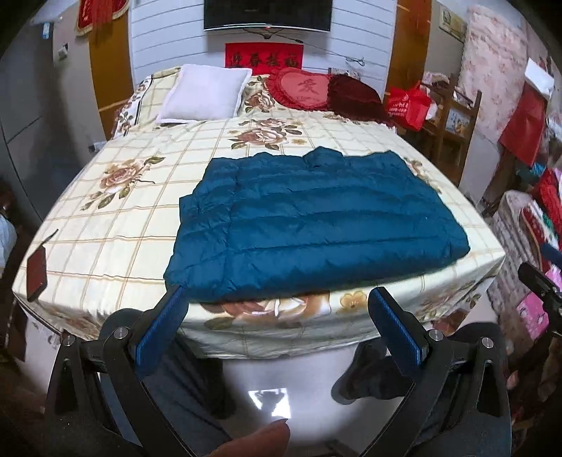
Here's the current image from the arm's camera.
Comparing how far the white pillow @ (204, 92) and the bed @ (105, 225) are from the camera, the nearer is the bed.
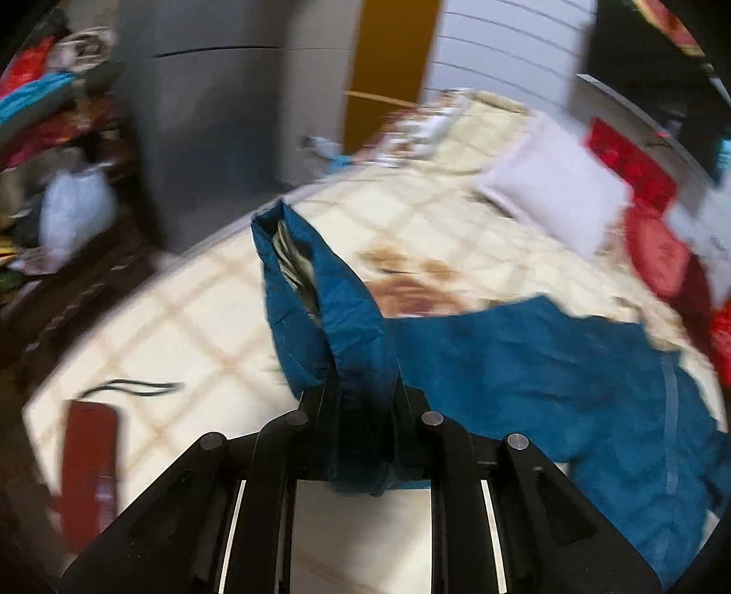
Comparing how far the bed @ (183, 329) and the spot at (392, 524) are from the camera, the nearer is the spot at (392, 524).
